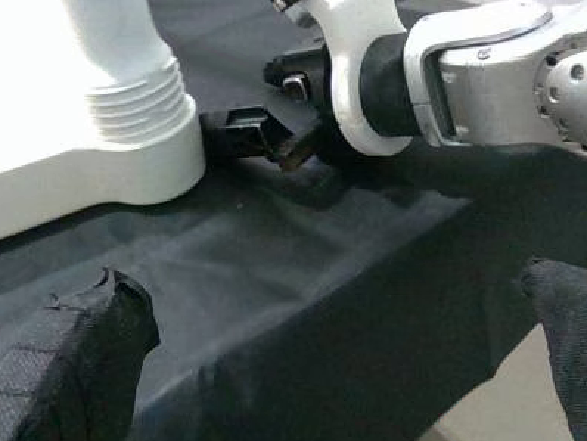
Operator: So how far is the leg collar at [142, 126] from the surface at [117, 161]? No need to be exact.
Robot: 1 in
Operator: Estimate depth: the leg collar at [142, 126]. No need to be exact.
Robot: 12 in
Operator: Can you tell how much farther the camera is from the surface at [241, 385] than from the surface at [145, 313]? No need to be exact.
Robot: 5 in
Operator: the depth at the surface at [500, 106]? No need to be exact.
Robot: 9 in
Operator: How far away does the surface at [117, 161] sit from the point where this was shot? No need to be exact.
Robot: 12 in
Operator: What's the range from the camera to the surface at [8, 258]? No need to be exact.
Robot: 12 in
